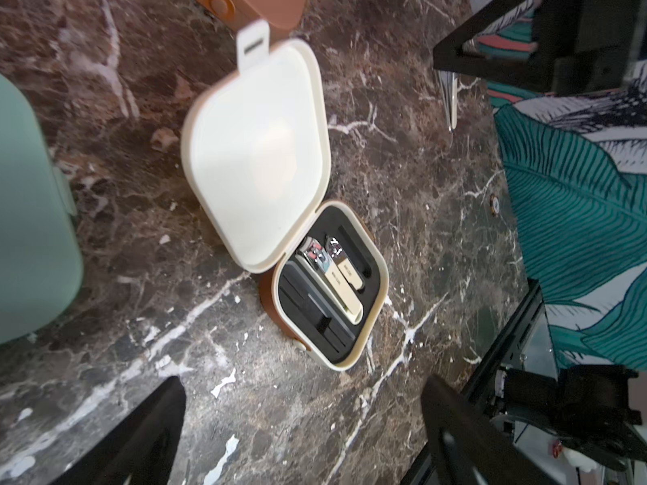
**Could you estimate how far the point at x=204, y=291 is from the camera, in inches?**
roughly 6.7 inches

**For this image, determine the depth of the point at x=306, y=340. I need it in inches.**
roughly 7.8 inches

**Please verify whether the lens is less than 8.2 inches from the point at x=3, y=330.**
yes

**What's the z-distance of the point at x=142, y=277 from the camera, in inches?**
roughly 5.8 inches

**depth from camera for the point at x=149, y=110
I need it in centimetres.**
roughly 15.6 centimetres

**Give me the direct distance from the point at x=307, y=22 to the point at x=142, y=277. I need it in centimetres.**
roughly 25.2 centimetres

